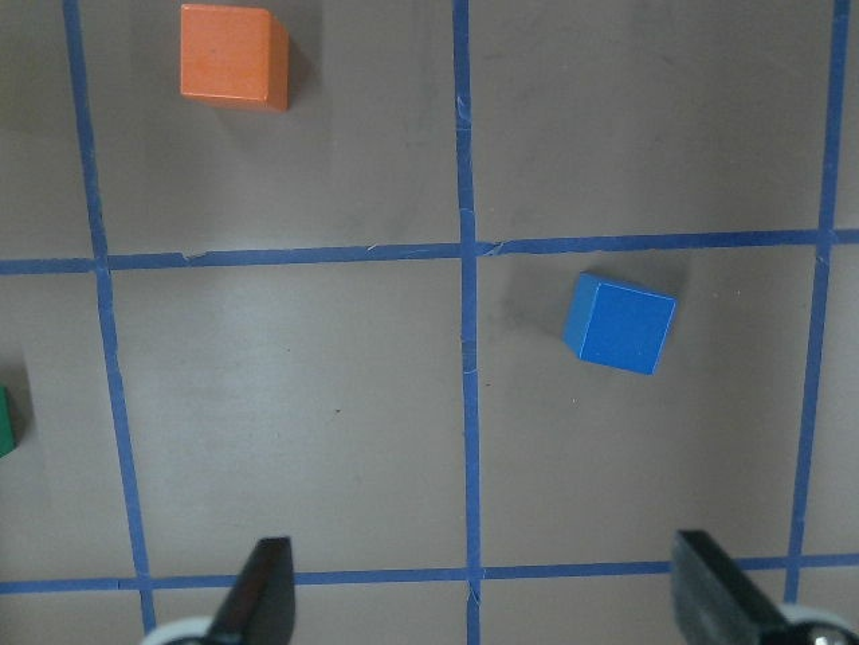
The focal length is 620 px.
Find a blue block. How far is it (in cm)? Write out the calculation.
Pixel: (619, 321)
Edge pixels: (569, 311), (665, 337)
Size in pixels = √((665 − 569)² + (337 − 311)²) = 99 px
True size ≈ 6.3 cm
Depth = focal length × true size ÷ size in pixels = 620 × 6.3 ÷ 99 = 39.5 cm
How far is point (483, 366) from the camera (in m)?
0.430
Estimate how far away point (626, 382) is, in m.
0.432
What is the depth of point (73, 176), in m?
0.404
